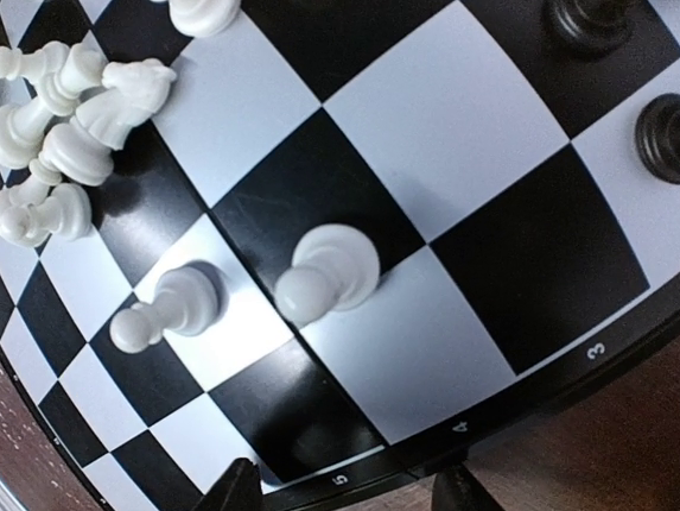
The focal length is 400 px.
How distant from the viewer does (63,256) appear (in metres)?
0.099

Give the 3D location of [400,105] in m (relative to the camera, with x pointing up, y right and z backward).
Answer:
(0.026, 0.010, -0.066)

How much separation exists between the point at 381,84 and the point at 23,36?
0.120 metres

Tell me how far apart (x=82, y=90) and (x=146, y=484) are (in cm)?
12.3

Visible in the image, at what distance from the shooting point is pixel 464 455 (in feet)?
0.257

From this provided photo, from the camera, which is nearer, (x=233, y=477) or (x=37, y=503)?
(x=233, y=477)

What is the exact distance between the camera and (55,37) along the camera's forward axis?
8.5 cm

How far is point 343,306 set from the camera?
0.230ft

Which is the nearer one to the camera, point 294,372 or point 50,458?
point 294,372

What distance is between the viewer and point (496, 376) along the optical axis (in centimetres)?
7.2

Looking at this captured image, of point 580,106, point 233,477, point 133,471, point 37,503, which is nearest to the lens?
point 580,106

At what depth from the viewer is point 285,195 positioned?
76 mm

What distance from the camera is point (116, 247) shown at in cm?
9.1

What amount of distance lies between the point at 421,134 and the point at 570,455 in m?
0.091

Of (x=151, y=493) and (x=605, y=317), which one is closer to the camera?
(x=605, y=317)

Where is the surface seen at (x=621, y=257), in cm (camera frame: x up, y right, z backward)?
(0.0, 5.1, -6.1)

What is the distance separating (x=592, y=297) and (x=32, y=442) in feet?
0.876

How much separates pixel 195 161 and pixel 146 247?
0.99 inches

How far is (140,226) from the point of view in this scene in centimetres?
8.8

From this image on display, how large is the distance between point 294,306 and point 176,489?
0.097 m

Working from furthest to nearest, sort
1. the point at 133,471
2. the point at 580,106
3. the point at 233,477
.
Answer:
the point at 133,471 → the point at 233,477 → the point at 580,106

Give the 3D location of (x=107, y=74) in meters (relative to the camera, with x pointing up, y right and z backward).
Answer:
(0.040, -0.051, -0.072)

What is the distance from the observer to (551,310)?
67 millimetres
